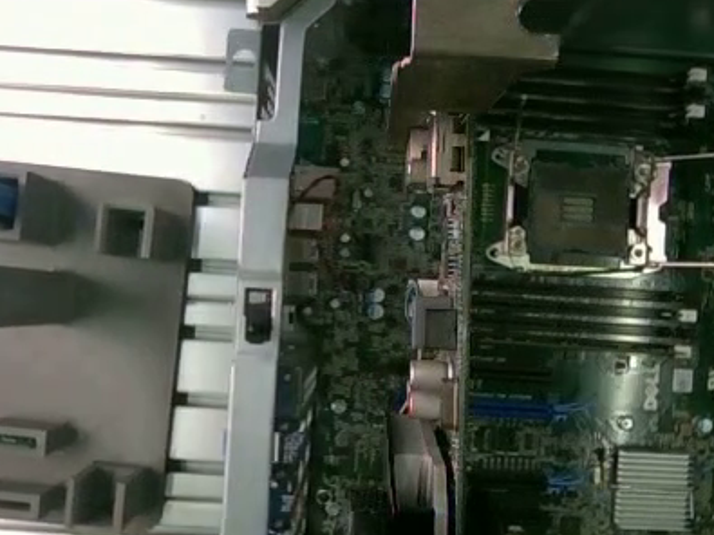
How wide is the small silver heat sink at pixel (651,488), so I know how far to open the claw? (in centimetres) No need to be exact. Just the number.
4
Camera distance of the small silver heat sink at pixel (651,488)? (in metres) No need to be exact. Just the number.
0.41
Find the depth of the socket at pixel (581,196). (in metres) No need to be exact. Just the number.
0.41
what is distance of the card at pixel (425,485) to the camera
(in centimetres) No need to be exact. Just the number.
14
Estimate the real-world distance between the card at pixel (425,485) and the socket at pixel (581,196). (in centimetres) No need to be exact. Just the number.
30
